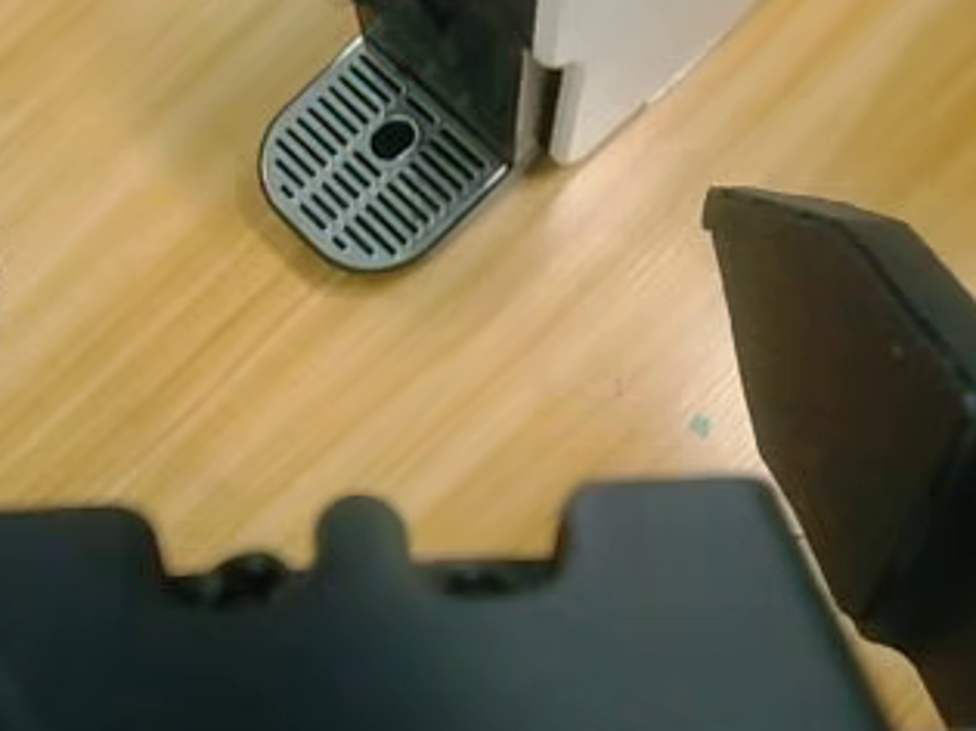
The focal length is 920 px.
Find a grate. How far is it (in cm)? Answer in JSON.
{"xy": [373, 171], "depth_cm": 35.9}
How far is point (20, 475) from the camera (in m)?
0.375
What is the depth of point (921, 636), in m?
0.087
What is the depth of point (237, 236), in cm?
38.6
